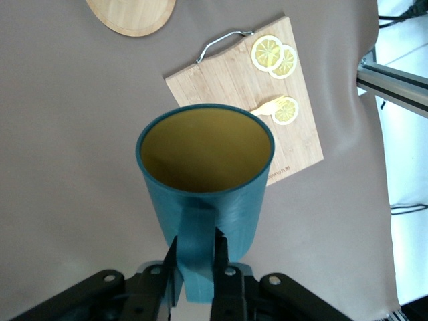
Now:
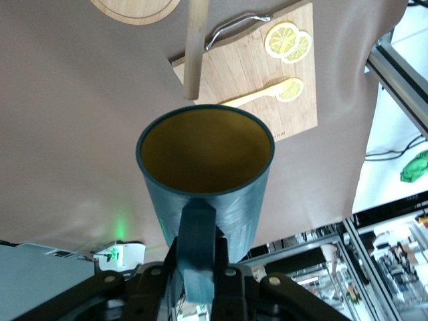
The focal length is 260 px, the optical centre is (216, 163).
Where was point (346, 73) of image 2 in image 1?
[340, 95]
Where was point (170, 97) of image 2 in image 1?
hidden
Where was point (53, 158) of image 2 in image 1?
[44, 190]
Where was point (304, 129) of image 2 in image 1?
[310, 163]
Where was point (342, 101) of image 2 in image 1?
[344, 130]
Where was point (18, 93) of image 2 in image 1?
[20, 107]
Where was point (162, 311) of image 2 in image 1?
on the gripper
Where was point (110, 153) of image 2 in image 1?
[103, 187]
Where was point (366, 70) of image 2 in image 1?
[360, 92]
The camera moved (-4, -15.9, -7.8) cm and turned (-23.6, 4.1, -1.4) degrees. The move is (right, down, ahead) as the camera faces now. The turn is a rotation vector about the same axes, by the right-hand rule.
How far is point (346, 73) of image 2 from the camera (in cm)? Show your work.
Same point in image 1: (340, 95)
Lens distortion: small
Corrected for the turn = (340, 95) rotated by (23.6, -4.1, 1.4) degrees = (346, -33)
Shift in y = -33 - 73 = -106 px
Pixels from centre = -33 - 163 = -196 px
Depth = (focal length · move down - pixels from centre · move ahead) / shift = (260 · (-15.9) - (-196) · (-7.8)) / (-106) = (-4134 - 1528.8) / (-106) = -5662.8 / (-106) = 53.4 cm
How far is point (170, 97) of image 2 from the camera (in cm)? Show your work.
Same point in image 1: hidden, so can't triangulate
Depth by eye ≈ 50.2 cm
